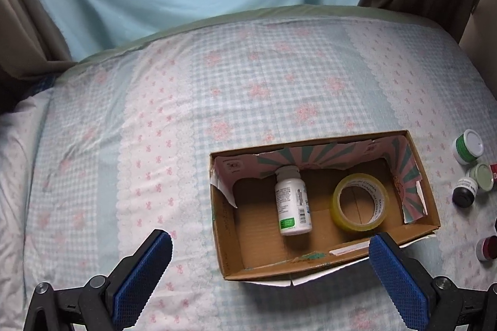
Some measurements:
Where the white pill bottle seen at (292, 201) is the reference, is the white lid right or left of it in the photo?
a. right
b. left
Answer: a
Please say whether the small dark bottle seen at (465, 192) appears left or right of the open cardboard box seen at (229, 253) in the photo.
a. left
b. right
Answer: b
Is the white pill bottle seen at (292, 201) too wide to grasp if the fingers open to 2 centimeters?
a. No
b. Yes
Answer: b
